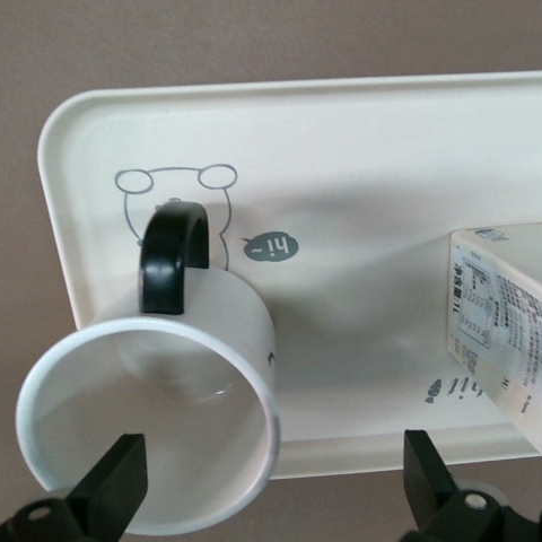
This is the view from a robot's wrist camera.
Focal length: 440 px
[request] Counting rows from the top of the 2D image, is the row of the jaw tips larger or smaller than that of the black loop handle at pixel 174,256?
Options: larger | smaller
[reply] larger
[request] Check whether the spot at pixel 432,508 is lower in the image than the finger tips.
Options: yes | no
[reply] yes
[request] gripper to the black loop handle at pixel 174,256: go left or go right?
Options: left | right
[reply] left
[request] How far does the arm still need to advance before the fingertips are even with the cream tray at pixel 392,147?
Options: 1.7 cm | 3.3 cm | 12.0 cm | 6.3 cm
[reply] 6.3 cm
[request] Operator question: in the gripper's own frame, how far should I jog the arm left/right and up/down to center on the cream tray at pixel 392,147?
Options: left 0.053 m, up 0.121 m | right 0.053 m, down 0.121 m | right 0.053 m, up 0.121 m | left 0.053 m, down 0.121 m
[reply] right 0.053 m, up 0.121 m
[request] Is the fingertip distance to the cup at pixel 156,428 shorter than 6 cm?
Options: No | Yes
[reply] No
